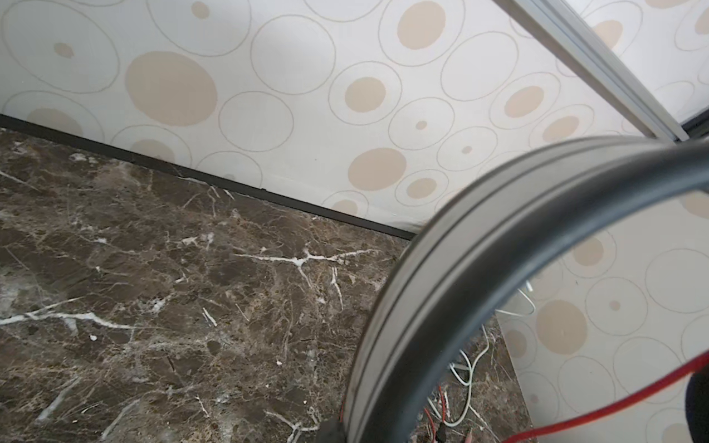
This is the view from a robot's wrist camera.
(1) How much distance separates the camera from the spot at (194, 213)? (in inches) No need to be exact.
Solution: 20
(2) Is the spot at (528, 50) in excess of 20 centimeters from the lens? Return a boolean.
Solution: true
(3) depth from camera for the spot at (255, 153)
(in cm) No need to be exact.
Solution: 58
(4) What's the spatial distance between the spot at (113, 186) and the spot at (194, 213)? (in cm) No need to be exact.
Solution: 10
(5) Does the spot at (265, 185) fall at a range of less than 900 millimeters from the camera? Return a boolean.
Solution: true
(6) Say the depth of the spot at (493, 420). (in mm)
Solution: 663
